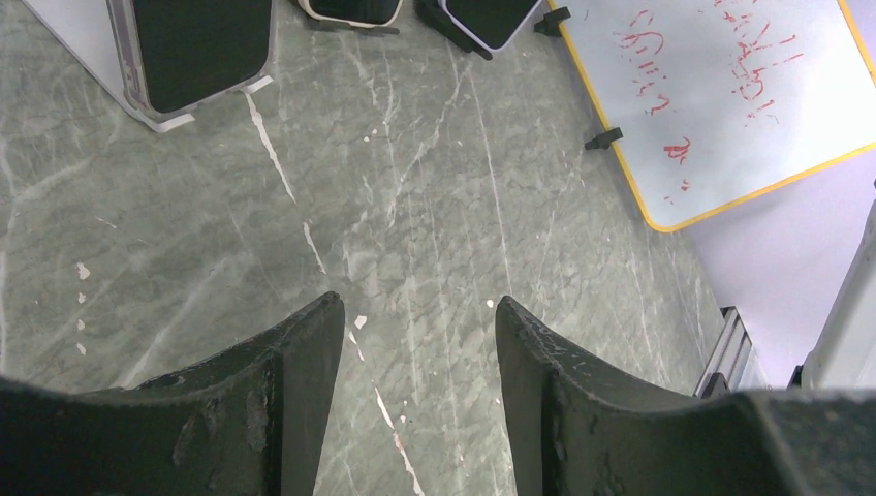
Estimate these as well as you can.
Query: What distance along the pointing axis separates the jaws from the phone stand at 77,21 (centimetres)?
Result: 12.2 cm
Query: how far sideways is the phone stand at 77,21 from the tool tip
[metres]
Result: 0.156 m left
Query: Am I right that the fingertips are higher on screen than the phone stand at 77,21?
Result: no
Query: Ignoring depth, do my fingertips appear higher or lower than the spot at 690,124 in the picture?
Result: lower
